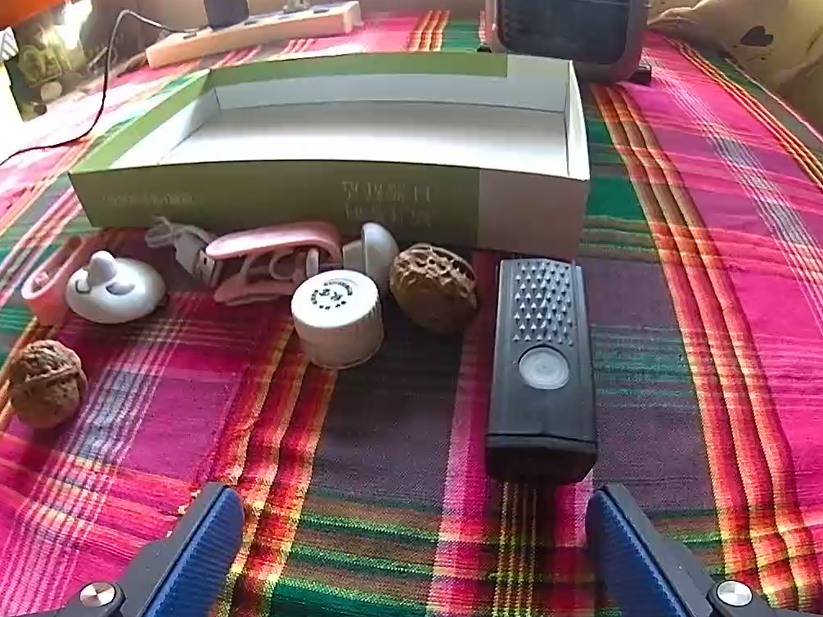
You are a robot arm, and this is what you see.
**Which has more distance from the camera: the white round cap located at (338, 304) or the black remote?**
white round cap

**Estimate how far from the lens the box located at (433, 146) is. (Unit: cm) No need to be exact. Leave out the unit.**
24

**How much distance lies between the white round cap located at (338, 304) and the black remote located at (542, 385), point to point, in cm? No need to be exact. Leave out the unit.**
6

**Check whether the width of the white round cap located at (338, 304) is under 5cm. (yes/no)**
yes

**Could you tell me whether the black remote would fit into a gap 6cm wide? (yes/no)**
yes

